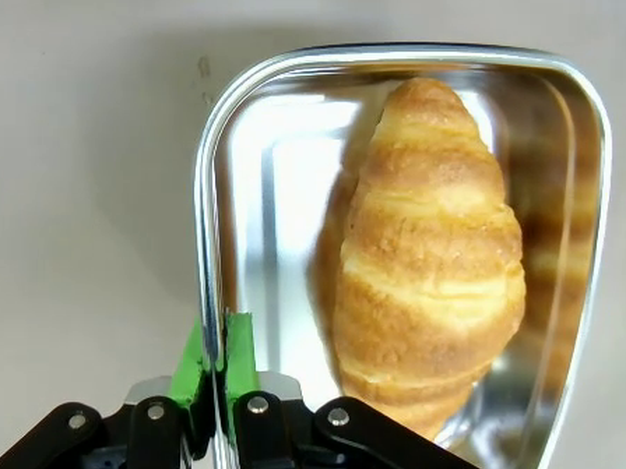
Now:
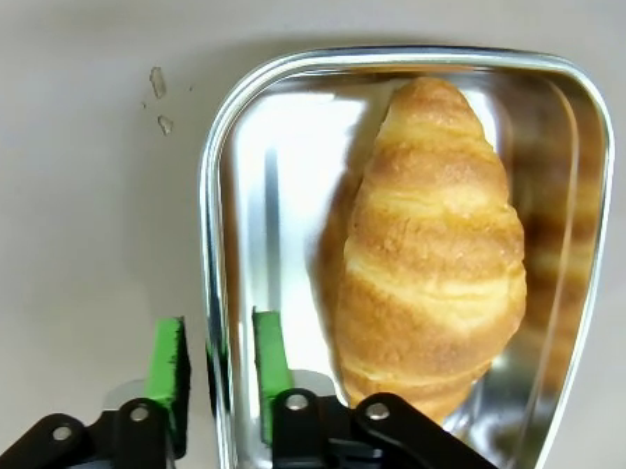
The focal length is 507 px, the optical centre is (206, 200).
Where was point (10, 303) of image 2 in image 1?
[73, 235]
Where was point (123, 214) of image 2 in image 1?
[172, 165]
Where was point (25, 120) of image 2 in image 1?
[101, 90]
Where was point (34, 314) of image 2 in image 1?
[92, 244]
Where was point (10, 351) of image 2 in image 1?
[68, 275]
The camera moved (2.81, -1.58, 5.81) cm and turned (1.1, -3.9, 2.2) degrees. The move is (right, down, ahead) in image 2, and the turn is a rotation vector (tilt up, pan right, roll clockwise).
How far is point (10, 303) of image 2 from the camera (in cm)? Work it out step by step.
Match in image 1: (73, 235)
Lens distortion: too large to triangulate
Depth by eye ≈ 17.9 cm
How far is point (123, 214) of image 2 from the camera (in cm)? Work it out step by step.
Match in image 1: (172, 165)
Lens distortion: small
With the camera's turn undone = (172, 165) rotated by (-1.1, 3.9, -2.2) degrees = (205, 176)
Parallax in x = 205 - 123 = 82 px
Pixels from centre = 205 - 206 = -1 px
Depth = (focal length × move right - pixels from centre × move ahead) / parallax = (507 × 2.81 - (-1) × 5.81) / 82 = (1424.67 - (-5.81)) / 82 = 1430.48 / 82 = 17.4 cm
